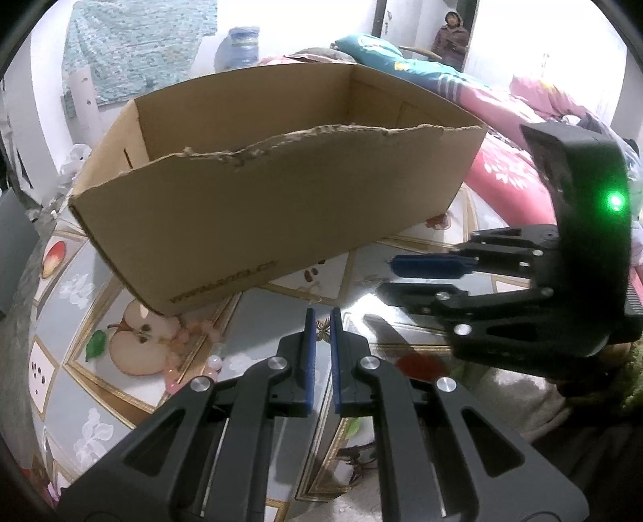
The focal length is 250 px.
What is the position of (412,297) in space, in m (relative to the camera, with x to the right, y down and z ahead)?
(0.055, 0.025, 0.143)

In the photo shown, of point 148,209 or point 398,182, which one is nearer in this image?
point 148,209

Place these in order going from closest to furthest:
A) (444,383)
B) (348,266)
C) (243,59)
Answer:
(444,383) → (348,266) → (243,59)

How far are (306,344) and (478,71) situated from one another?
9.829 feet

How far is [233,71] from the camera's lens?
21.4cm

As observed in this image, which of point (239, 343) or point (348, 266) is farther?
point (348, 266)

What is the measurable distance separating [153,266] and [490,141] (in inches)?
22.24

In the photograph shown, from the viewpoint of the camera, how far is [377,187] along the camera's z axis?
0.16m

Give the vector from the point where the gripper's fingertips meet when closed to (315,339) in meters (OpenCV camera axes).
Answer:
(-0.003, 0.000, -0.031)

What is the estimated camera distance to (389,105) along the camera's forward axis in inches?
10.18

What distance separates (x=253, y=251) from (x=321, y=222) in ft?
0.15

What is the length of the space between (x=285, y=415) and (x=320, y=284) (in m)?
0.12

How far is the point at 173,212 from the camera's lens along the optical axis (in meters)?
0.10

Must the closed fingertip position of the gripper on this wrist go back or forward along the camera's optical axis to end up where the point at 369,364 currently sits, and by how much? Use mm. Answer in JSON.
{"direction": "back", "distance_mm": 53}

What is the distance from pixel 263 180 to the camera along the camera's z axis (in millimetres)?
109

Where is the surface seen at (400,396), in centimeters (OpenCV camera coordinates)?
(2.3, 4.2, 6.3)

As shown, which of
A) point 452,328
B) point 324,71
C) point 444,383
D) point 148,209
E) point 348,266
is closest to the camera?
point 444,383

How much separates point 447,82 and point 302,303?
75.1 cm

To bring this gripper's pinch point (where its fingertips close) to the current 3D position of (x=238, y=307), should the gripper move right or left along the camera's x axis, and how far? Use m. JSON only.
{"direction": "left", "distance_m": 0.059}

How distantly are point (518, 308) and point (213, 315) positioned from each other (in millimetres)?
188

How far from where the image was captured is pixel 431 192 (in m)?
0.20

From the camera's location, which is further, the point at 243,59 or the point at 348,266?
the point at 243,59

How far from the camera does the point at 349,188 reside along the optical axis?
14.3cm

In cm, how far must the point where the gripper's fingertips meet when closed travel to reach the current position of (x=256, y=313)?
5.6

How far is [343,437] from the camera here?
0.12 metres

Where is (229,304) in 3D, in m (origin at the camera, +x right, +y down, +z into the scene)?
(-0.067, 0.034, 0.164)

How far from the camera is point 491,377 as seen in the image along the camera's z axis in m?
0.14
